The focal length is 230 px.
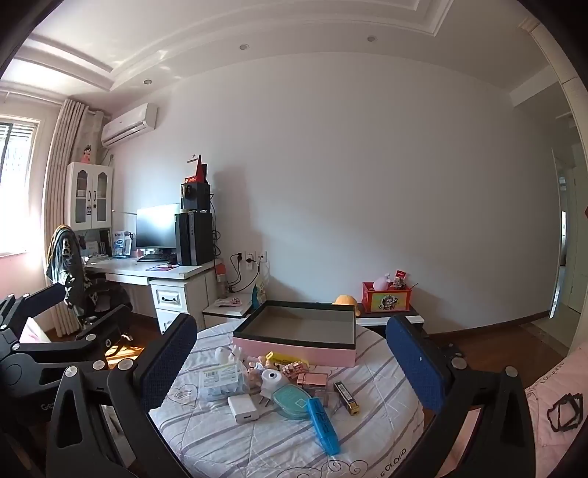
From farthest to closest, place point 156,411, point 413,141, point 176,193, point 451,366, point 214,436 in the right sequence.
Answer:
point 176,193
point 413,141
point 156,411
point 214,436
point 451,366

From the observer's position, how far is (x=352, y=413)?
0.29 meters

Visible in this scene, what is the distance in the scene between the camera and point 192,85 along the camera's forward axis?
5.505ft

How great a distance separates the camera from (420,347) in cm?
7.9

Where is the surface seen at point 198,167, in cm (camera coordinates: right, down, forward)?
(-66.5, -61.6, 147.3)

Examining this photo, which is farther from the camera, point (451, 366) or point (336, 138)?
point (336, 138)

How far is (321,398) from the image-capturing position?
32.7 cm

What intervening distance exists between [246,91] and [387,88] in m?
1.25

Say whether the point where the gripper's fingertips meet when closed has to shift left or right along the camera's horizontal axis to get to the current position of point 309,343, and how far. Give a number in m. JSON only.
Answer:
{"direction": "right", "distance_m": 0.041}

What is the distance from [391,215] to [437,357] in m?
1.69

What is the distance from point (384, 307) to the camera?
1435mm

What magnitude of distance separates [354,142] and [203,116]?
1.35m

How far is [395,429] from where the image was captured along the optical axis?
24.2 centimetres

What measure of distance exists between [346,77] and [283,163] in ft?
3.33

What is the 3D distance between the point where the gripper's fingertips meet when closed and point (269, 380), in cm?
29.3

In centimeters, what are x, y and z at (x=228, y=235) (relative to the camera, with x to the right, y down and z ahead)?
(-49.0, -12.8, 176.3)

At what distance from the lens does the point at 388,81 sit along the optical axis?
4.706 feet

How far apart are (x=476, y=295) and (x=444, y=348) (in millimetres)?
575

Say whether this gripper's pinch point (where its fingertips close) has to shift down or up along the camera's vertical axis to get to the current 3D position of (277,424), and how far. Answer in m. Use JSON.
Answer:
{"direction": "down", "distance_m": 0.237}

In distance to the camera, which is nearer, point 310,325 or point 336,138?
point 310,325

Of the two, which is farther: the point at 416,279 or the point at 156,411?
the point at 416,279

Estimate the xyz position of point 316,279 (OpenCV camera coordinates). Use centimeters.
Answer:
(19.9, 21.2, 170.2)

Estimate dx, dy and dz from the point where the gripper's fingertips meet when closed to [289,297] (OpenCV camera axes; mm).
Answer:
(-5, 316, 1618)

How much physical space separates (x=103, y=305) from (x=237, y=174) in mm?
1597

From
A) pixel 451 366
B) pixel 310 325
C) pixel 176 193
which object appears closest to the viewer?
pixel 451 366

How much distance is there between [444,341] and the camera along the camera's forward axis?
5.078ft

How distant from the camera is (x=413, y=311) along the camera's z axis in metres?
1.39
